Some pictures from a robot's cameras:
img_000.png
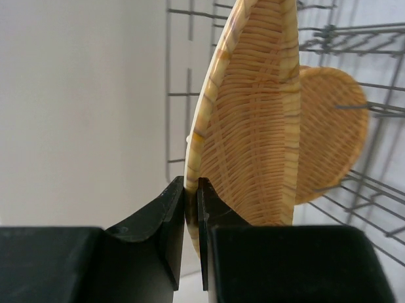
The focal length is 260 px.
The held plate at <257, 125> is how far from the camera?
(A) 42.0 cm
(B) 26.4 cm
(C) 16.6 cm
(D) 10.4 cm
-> C
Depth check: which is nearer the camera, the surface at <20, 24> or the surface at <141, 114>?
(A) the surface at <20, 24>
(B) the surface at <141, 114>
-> A
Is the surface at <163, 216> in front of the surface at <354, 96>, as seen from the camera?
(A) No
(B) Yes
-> B
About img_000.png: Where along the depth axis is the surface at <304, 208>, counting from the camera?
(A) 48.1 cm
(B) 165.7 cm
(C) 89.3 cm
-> A
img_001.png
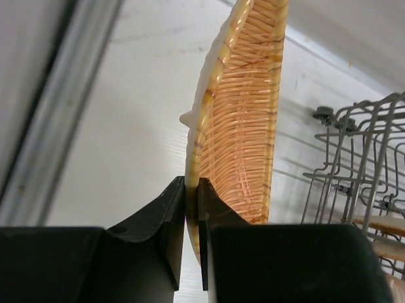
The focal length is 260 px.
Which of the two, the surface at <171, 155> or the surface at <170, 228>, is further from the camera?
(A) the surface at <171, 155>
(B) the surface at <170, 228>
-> A
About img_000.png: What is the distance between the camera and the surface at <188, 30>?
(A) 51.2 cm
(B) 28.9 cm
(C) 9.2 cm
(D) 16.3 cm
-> A
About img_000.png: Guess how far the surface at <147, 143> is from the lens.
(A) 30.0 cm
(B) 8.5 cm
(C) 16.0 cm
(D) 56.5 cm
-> D
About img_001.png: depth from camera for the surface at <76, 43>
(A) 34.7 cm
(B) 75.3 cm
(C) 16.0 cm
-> A
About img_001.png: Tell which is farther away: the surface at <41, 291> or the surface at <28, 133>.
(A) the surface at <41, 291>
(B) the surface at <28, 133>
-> B
